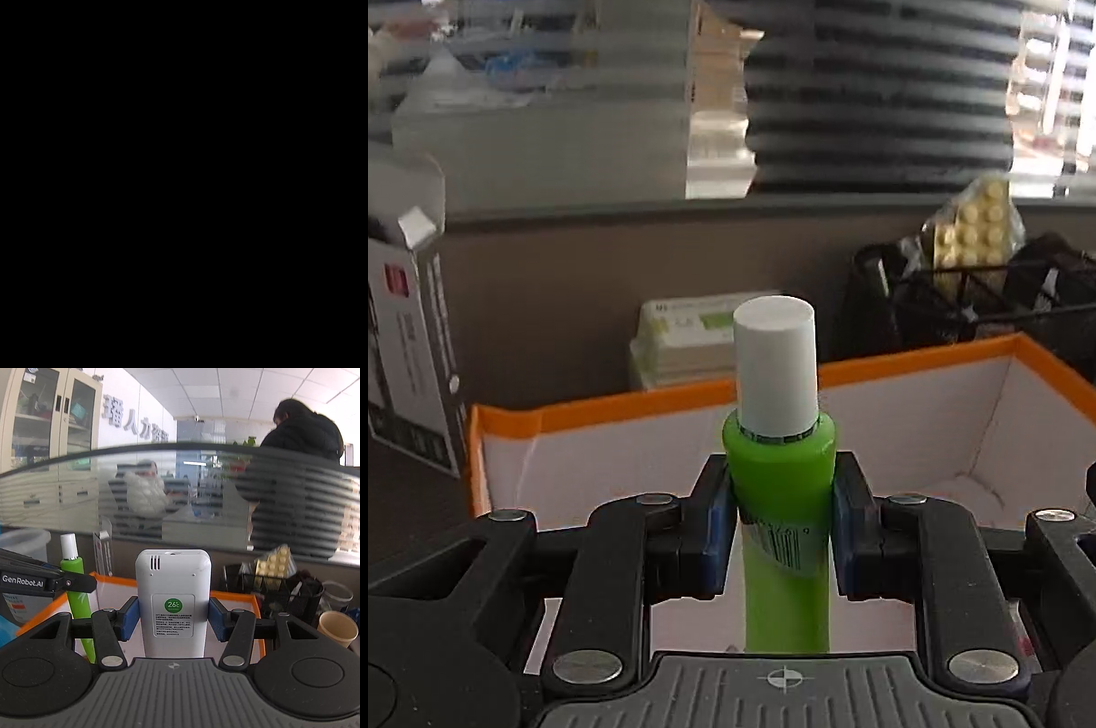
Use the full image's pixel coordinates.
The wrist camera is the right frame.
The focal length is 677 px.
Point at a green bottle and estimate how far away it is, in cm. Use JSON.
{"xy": [783, 496], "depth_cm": 11.4}
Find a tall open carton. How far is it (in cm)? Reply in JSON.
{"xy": [402, 315], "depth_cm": 30.2}
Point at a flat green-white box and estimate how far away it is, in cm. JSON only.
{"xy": [687, 333], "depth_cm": 40.1}
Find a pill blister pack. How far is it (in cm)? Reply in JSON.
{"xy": [973, 234], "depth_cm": 47.7}
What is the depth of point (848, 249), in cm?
46.0
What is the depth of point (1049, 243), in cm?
49.8
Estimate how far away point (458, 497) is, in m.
0.341
